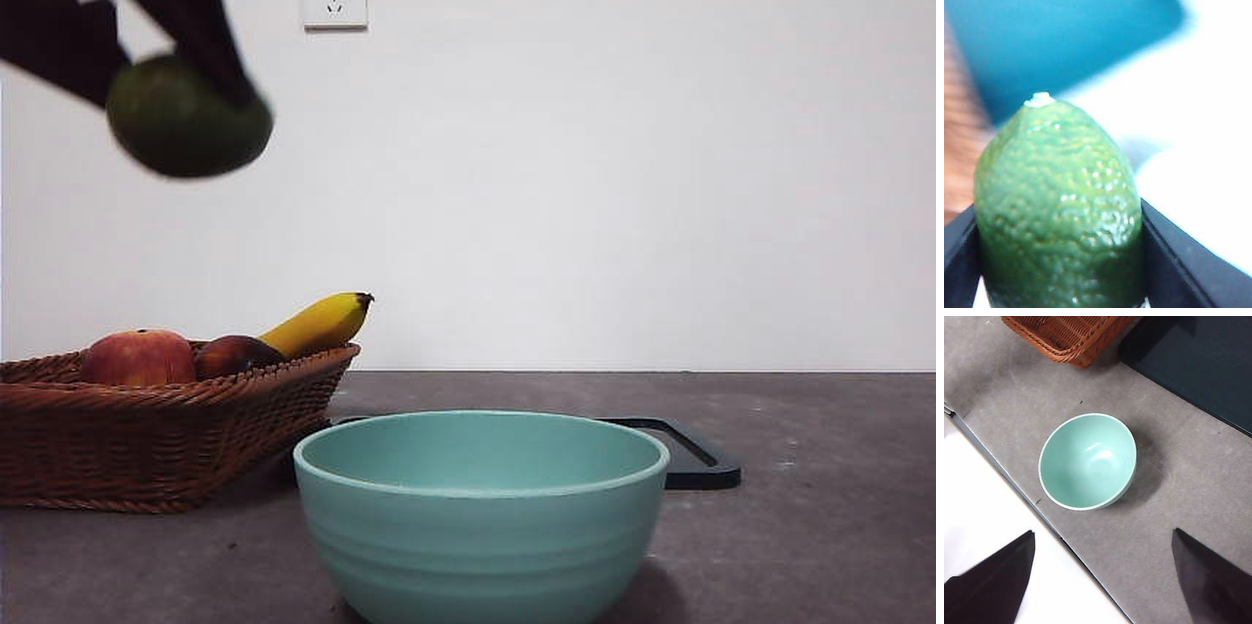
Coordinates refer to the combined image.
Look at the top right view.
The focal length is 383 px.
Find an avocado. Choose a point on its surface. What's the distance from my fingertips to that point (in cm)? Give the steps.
Where the fingertips would meet: pixel (1065, 209), depth ≈ 12.3 cm
Avocado: pixel (1060, 210), depth ≈ 8.9 cm
Forward = object depth − fingertip depth = 8.9 − 12.3 = -3.4 cm
Right of the fingertips ≈ -0.1 cm
Down from the fingertips ≈ -0.8 cm
Total distance = √(forward² + right² + down²) = √((-3.4)² + (-0.1)² + (-0.8)²) = 3.5 cm
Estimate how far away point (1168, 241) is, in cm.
9.2
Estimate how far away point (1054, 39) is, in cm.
35.1
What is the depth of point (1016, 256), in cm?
9.1
